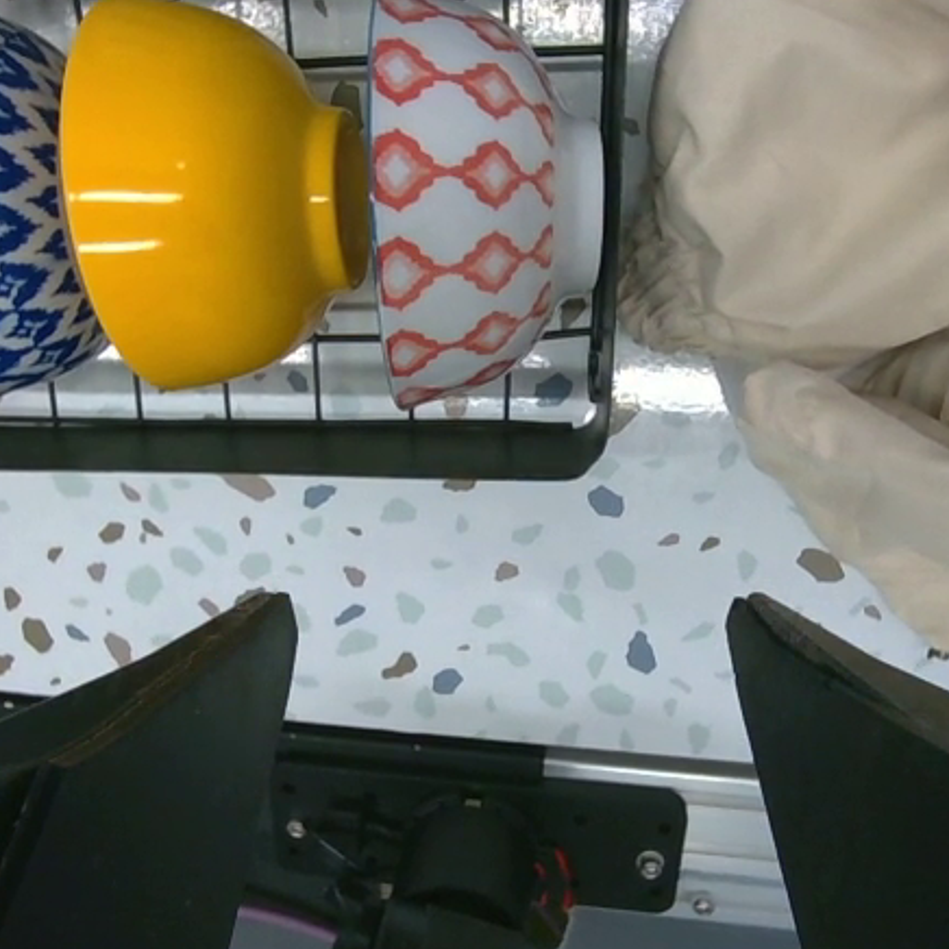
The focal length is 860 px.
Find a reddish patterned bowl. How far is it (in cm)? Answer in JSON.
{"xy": [486, 173], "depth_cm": 20.0}
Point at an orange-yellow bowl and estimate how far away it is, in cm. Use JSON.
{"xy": [216, 186], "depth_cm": 21.2}
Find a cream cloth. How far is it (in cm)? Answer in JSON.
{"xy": [869, 175], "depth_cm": 23.8}
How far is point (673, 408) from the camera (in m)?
0.332
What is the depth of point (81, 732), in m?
0.085
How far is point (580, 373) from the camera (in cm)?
33.0
